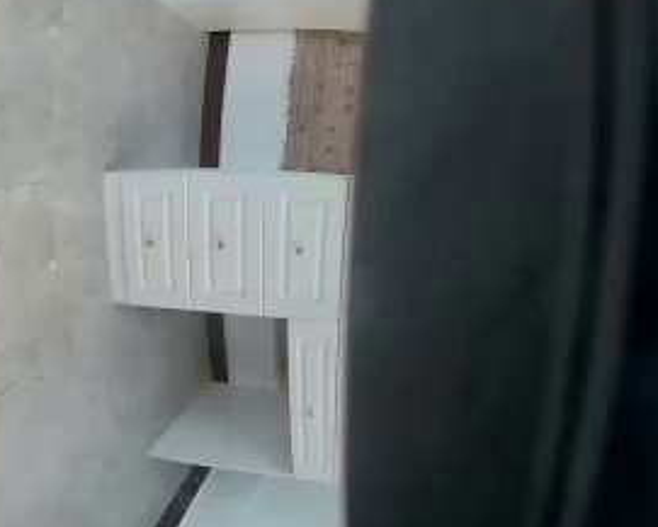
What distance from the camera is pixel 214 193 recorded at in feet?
3.30

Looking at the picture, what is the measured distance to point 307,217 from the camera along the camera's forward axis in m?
0.97

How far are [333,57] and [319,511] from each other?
1.92 meters

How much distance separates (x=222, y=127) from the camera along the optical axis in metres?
1.59

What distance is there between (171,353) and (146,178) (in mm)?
744

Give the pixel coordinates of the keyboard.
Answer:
(552, 297)

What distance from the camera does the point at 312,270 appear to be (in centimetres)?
99.1

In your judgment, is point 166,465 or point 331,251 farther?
point 166,465

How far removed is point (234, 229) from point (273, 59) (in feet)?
2.92

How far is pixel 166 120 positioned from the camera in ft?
4.50

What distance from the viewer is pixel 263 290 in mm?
1028

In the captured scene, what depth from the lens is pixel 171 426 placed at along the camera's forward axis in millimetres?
1449

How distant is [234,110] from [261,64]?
8.36 inches

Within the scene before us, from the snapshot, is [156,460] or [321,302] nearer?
[321,302]

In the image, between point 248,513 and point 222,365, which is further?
point 222,365

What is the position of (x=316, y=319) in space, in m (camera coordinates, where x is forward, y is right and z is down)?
(1.013, -0.036, 0.151)

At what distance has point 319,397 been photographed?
1059mm

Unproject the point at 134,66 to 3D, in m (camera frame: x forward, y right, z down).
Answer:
(1.158, -0.636, -0.640)
